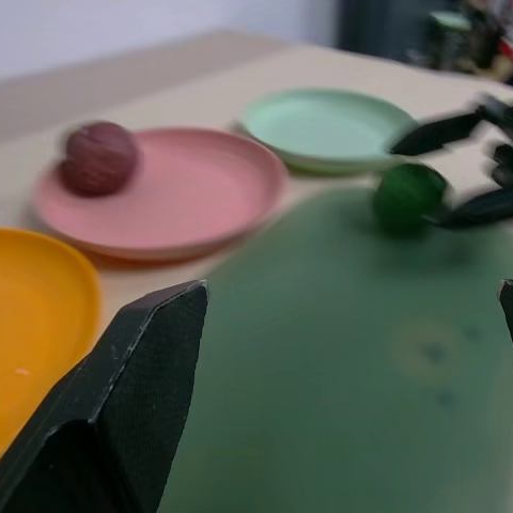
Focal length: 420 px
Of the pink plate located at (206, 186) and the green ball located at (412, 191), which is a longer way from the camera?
The pink plate.
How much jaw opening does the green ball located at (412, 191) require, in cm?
Approx. 4.3 centimetres.
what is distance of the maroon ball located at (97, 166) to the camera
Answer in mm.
Approx. 336 millimetres.
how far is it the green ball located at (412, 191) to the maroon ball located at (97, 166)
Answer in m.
Approx. 0.247 metres.
